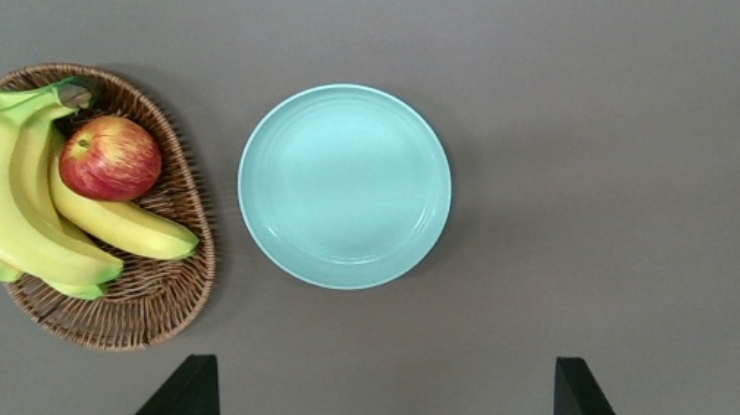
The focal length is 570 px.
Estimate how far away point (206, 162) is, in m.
0.55
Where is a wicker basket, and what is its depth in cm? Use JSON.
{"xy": [141, 310], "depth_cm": 56.7}
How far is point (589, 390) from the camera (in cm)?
12.9
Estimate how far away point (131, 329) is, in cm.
56.1
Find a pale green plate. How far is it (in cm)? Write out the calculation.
Position in the image: (344, 185)
Edges: (238, 186), (452, 186)
Size in pixels = 452 − 238 = 214 px
Real size ≈ 20.0 cm
Depth = focal length × real size ÷ size in pixels = 570 × 20.0 ÷ 214 = 53.3 cm
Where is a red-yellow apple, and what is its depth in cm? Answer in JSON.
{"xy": [109, 159], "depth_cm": 46.6}
